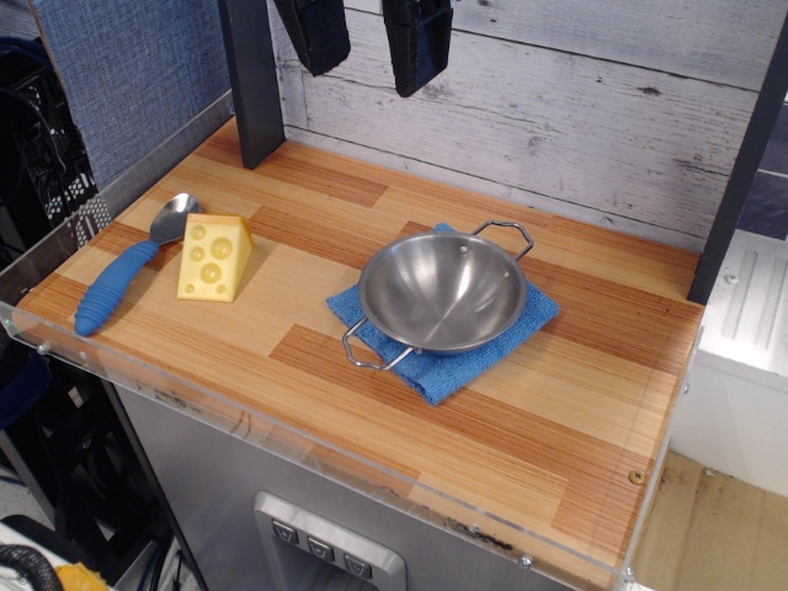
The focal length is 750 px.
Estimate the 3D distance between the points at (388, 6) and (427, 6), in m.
0.015
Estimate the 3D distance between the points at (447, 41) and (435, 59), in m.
0.010
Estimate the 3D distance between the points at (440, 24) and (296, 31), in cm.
6.8
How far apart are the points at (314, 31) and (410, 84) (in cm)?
6.1
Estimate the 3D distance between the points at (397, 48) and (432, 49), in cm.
2.2
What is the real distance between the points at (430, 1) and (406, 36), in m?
0.015
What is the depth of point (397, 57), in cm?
30.6
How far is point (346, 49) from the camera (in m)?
0.360
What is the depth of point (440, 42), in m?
0.317
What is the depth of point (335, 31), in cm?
35.0
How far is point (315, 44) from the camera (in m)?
0.343
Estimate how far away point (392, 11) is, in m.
0.291
